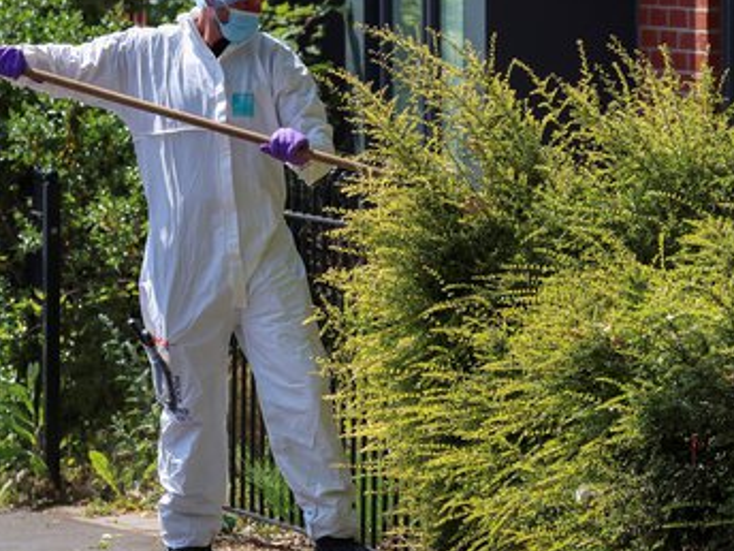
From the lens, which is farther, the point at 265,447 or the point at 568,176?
the point at 265,447

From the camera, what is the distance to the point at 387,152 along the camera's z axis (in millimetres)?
15617

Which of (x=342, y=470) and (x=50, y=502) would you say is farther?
(x=50, y=502)

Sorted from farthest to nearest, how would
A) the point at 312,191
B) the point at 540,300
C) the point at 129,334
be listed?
the point at 129,334
the point at 312,191
the point at 540,300

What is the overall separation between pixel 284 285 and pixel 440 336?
1.02 m

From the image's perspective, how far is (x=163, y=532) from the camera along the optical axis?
54.1ft

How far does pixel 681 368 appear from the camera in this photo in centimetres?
1358

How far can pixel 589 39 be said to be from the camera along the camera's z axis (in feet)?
69.1

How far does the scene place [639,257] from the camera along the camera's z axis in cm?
1488

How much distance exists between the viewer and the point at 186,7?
22.9m

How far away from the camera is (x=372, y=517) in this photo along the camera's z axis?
16.4m

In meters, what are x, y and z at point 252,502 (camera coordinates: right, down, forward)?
(-0.43, 0.85, 18.06)

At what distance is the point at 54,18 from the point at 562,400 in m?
7.87

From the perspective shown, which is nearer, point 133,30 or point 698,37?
point 133,30

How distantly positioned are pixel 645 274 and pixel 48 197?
20.6ft

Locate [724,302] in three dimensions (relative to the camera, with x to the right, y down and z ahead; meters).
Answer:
(1.02, 0.08, 13.75)

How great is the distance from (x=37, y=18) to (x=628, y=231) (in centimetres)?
720

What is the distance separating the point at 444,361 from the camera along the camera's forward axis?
15.1 meters

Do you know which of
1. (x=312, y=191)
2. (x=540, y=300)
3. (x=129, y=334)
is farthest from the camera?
(x=129, y=334)

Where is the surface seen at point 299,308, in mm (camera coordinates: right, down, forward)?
(-225, 111, 16162)

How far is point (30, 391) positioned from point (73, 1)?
2.59m

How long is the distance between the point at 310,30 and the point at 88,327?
158 inches

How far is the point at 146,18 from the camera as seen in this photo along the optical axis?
77.5 ft
